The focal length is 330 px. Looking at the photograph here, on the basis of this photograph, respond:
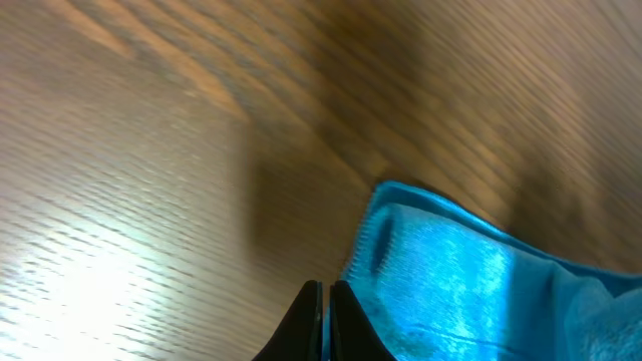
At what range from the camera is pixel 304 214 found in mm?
173

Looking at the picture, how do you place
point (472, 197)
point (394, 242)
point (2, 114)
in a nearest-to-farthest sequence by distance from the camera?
point (2, 114)
point (394, 242)
point (472, 197)

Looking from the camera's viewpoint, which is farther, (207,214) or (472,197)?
(472,197)

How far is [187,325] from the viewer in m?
0.157

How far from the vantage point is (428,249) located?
0.617 feet

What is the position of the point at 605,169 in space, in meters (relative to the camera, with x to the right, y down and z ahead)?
(0.214, -0.009, 0.244)

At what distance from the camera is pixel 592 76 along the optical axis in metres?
0.235

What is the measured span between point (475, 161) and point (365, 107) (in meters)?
0.083

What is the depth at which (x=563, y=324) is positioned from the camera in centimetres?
22.0

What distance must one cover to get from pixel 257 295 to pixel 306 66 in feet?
0.399

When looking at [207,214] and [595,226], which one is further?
[595,226]

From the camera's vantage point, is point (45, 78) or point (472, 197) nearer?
point (45, 78)

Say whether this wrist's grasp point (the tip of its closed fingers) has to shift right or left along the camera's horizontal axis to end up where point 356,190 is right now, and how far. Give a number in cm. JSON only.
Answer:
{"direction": "right", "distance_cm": 1.9}

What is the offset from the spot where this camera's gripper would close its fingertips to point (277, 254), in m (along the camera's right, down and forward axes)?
(-0.023, 0.004, 0.075)

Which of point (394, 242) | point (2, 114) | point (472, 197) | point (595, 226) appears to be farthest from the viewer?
point (595, 226)

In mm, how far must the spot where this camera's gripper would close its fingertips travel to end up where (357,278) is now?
88

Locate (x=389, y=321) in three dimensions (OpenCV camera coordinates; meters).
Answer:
(0.037, 0.079, 0.183)

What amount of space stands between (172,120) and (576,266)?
0.934 feet

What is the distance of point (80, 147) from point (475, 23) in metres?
0.227

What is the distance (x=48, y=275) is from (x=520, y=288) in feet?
0.862

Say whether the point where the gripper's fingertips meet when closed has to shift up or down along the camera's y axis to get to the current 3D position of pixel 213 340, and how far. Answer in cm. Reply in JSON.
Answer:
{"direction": "down", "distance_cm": 4.6}

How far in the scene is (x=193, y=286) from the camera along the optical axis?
158 millimetres

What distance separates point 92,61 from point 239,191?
0.085m

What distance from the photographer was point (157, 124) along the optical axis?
150mm

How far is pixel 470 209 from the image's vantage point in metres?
0.207

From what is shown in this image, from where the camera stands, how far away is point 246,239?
0.165m

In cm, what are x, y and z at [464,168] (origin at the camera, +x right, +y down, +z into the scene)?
(8.9, -0.8, 20.4)
